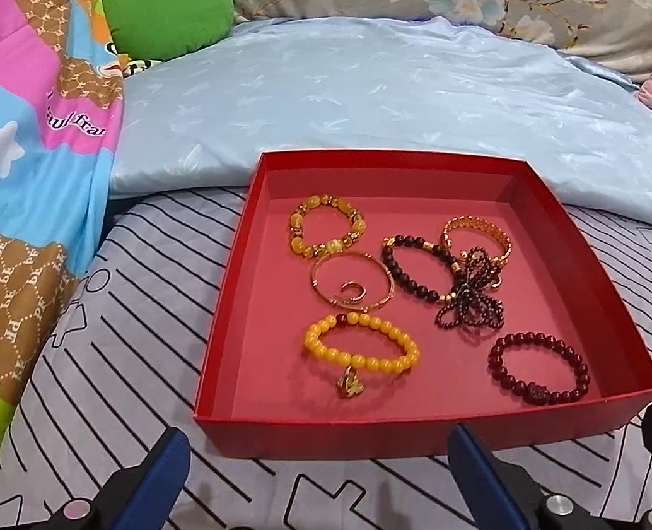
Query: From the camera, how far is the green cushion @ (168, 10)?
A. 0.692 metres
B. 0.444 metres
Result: A
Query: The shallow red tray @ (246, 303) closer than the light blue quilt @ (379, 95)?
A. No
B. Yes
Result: B
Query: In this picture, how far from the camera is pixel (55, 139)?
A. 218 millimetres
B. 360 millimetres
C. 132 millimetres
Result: B
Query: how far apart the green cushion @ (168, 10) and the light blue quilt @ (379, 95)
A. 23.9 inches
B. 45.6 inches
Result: A
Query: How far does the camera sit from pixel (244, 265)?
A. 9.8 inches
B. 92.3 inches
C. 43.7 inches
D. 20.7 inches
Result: A
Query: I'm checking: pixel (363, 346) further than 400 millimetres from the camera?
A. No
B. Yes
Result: A
